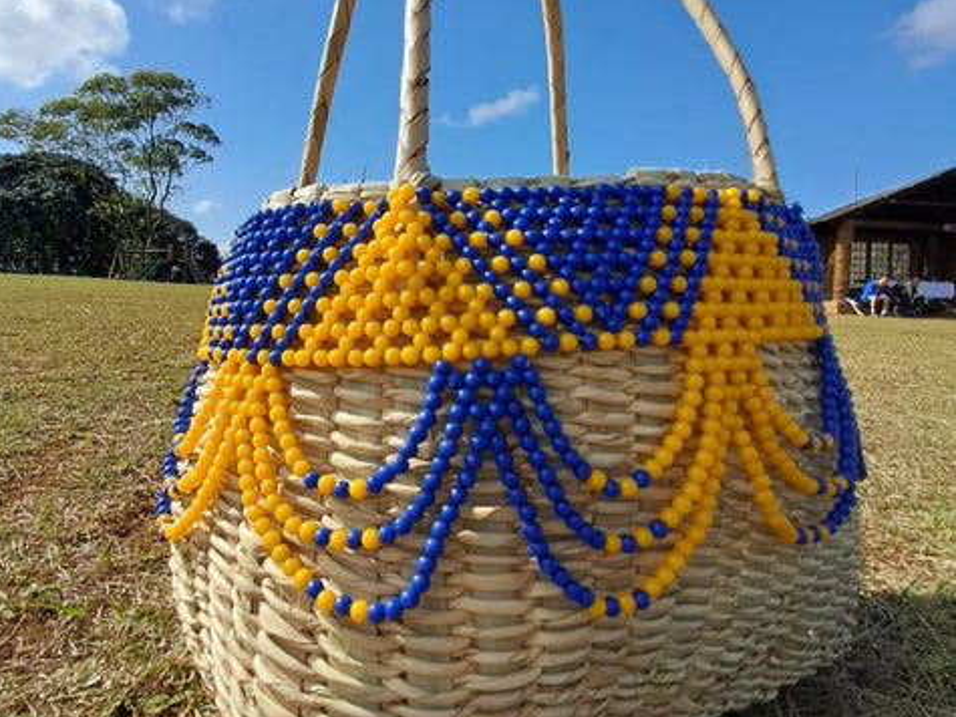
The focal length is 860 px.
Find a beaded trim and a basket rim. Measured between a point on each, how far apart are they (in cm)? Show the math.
Beaded trim: at (492, 371), depth ≈ 28.7 cm
Basket rim: at (520, 182), depth ≈ 31.3 cm
Gap across the image ≈ 6.8 cm
Depth gap = 31.3 - 28.7 = 2.6 cm
Straight-line distance = sqrt(gap across the image^2 + depth gap^2) = sqrt(6.8^2 + 2.6^2) = 7.3 cm
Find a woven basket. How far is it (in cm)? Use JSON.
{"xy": [500, 466], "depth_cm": 28.2}
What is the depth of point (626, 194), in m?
0.317
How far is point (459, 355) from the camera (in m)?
0.287
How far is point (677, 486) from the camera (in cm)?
31.0
